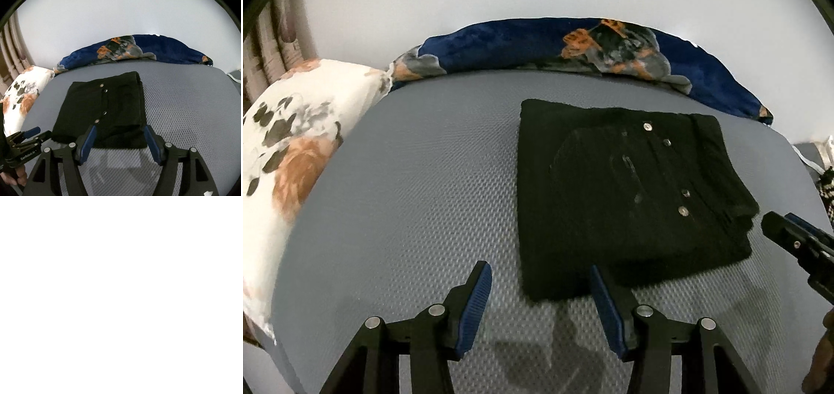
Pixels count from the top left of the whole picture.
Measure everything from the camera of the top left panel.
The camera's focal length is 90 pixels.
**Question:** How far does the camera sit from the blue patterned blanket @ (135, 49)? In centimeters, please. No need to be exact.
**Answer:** About 37 cm

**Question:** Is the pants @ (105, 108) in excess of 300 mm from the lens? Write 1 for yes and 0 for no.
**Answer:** 0

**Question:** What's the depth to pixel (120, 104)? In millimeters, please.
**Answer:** About 215 mm

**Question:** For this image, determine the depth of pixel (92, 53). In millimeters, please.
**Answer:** About 425 mm

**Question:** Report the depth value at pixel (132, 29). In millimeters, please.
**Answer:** About 373 mm

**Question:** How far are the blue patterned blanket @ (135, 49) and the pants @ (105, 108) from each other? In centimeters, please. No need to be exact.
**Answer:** About 31 cm

